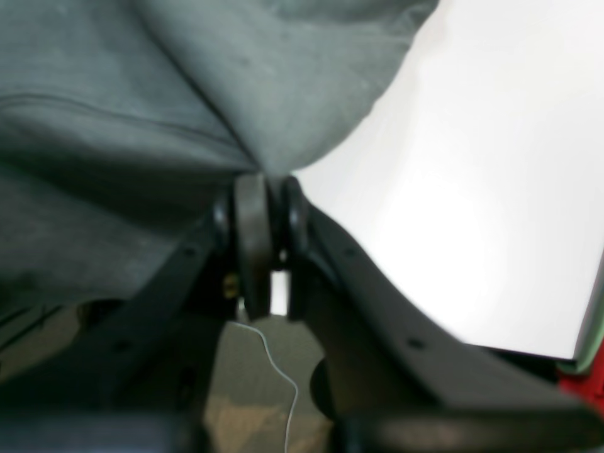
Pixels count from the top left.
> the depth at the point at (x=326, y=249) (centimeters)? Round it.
8 cm
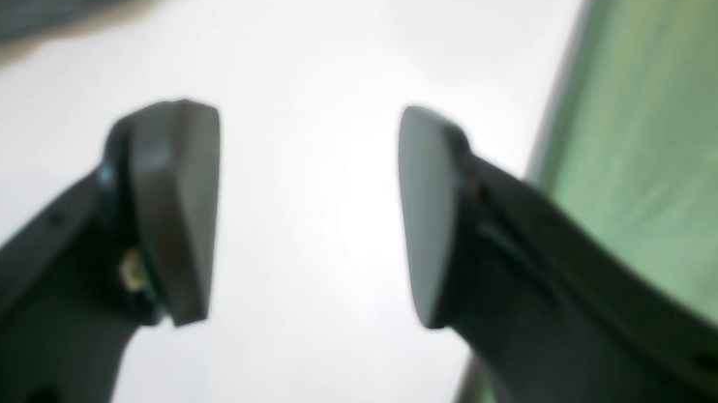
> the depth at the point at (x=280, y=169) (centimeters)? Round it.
21 cm
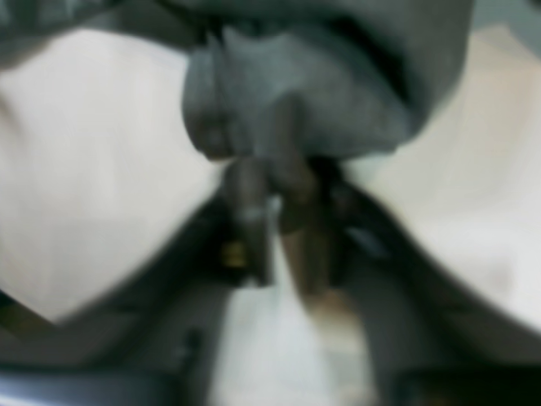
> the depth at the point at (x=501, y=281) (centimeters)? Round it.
9 cm
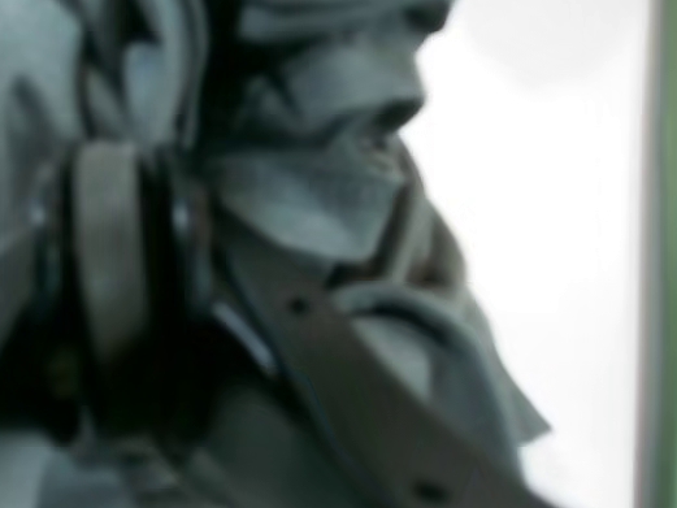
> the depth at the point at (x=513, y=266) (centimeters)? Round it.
28 cm
